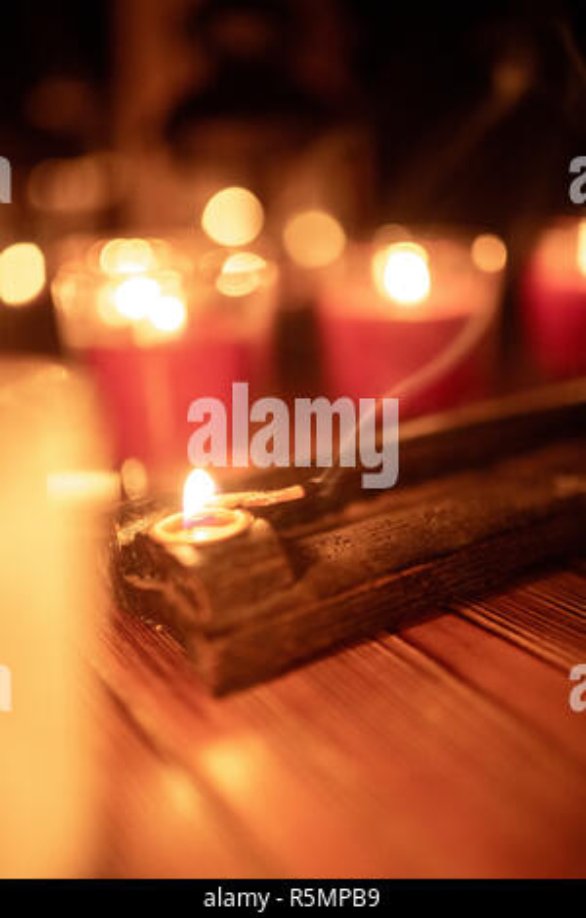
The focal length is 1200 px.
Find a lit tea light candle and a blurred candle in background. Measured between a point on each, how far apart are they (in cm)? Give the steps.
Lit tea light candle: pixel (409, 317), depth ~ 37.0 cm
Blurred candle in background: pixel (168, 333), depth ~ 34.9 cm
Gap in the image plane ~ 7.3 cm
Depth gap = 37.0 - 34.9 = 2.1 cm
Distance = sqrt(gap in the image plane**2 + depth gap**2) = sqrt(7.3**2 + 2.1**2) = 7.6 cm
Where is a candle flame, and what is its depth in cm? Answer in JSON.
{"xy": [403, 272], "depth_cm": 38.5}
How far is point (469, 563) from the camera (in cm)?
27.7
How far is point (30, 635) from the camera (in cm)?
27.6
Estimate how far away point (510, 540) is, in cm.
28.2
